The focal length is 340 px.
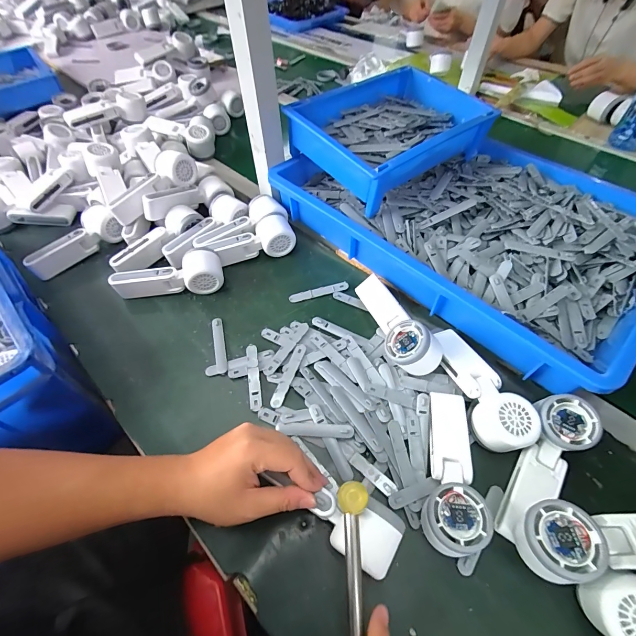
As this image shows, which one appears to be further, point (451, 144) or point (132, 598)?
point (451, 144)

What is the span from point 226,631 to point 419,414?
1.356ft

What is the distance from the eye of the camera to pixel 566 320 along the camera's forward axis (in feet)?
1.470

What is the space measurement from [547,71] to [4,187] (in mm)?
1480

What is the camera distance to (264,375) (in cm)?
46.2

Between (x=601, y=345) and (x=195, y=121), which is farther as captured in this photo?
(x=195, y=121)

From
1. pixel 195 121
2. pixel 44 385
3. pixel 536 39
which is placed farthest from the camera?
pixel 536 39

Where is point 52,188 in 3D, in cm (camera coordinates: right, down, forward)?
(-50.8, -24.8, 64.5)

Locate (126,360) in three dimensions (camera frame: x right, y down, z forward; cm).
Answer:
(-27.5, 6.1, 48.4)

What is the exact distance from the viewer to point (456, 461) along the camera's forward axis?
0.369 m

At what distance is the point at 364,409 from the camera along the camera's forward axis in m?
0.420

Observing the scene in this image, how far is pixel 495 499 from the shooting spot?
14.52 inches

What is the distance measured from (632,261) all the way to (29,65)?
162.3cm

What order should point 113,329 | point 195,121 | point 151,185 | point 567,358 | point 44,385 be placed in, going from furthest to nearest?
1. point 195,121
2. point 151,185
3. point 113,329
4. point 44,385
5. point 567,358

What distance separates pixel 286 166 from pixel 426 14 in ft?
3.740

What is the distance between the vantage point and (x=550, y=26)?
3.567 feet

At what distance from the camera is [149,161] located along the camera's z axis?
0.690 m

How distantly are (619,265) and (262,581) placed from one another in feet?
2.002

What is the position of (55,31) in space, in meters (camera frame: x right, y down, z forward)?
(-0.976, -1.064, 1.254)

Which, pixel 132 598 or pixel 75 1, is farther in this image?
pixel 75 1

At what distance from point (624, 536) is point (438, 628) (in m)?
0.185

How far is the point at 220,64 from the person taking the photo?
107.1 cm

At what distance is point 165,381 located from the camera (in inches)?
18.32
